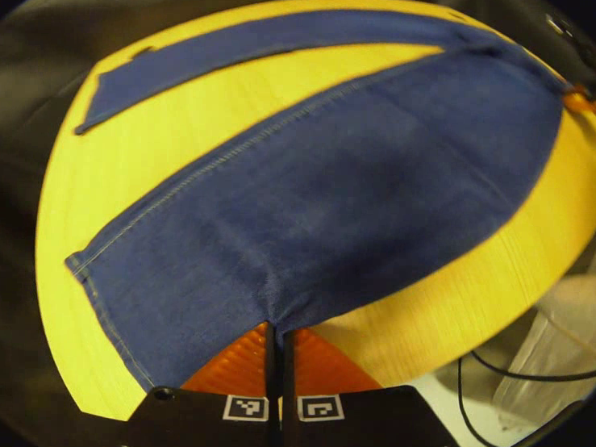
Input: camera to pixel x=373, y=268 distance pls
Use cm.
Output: 12.8 centimetres
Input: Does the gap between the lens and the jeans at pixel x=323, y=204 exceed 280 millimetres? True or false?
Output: False
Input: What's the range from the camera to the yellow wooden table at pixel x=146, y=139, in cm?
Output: 17.8 centimetres
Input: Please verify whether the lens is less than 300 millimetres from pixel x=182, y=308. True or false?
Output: True
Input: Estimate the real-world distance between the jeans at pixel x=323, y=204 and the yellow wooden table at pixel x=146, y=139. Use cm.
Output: 16.0 centimetres
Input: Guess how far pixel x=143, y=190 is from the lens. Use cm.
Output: 15.7 centimetres
